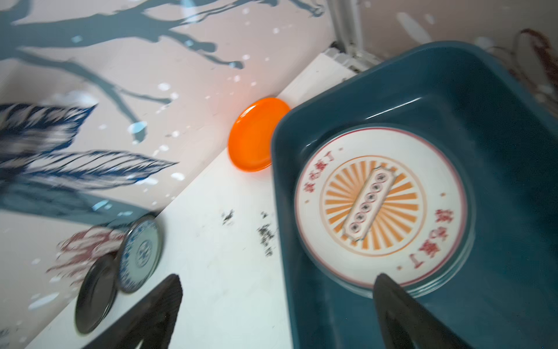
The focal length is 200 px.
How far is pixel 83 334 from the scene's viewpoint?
436 millimetres

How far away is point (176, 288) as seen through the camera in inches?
3.57

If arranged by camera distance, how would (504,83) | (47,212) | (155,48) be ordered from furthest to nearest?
1. (47,212)
2. (155,48)
3. (504,83)

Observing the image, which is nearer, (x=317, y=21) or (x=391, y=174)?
(x=391, y=174)

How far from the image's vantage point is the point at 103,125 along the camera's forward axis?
1.069ft

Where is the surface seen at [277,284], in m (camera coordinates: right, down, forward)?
(-0.001, 0.153, 0.283)

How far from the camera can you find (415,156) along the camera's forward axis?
0.726ft

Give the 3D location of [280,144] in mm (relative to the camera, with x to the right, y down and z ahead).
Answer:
(4, -36, 285)

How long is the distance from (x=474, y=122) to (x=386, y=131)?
0.299 feet

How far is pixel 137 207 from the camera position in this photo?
1.499ft

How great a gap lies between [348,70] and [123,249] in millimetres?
615

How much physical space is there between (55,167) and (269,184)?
0.364 metres

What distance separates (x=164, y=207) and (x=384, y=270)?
0.489 meters

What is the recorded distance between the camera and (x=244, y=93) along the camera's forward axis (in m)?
0.402

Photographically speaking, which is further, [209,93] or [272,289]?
[209,93]

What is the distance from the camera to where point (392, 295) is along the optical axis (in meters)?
0.080

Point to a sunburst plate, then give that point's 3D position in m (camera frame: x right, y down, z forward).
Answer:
(380, 208), at (0.118, 0.040, 0.227)

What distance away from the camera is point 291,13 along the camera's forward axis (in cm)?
34.2
